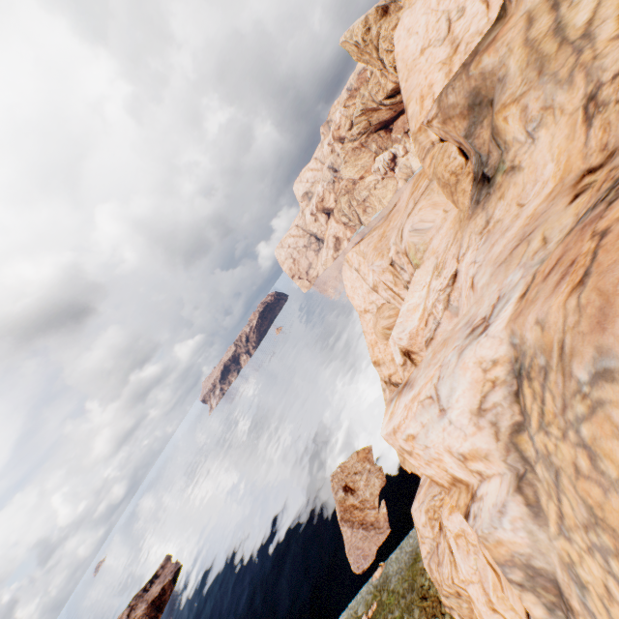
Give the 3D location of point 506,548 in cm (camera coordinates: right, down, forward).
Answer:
(370, 450, 582)

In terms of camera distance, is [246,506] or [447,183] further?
[246,506]

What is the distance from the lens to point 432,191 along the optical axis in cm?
1828

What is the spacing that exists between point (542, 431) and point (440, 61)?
23949mm

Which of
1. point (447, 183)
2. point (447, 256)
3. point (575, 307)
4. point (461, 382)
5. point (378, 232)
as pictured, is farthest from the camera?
point (378, 232)

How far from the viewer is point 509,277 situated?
779cm

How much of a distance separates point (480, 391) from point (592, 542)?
9.80 feet

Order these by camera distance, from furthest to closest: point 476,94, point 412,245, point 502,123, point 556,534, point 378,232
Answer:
point 378,232, point 412,245, point 476,94, point 502,123, point 556,534

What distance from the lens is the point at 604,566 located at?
378 centimetres

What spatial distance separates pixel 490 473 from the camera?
6547 millimetres

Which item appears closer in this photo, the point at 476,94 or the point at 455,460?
the point at 455,460

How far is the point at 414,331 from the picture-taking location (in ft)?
53.6

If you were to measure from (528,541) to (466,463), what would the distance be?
174 cm

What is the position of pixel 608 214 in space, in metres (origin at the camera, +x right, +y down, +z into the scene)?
(4.13, -1.31, 4.27)

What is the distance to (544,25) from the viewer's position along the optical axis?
31.5 ft

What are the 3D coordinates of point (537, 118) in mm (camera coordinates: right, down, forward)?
(6819, -5719, 9266)

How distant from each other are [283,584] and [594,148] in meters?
55.2

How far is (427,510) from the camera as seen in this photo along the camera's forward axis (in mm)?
22469

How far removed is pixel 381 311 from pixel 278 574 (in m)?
41.9

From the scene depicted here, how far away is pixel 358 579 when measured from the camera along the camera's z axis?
32469mm

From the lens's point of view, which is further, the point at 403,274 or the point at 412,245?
the point at 403,274

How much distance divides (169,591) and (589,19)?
4399 inches

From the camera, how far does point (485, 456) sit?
6297 mm
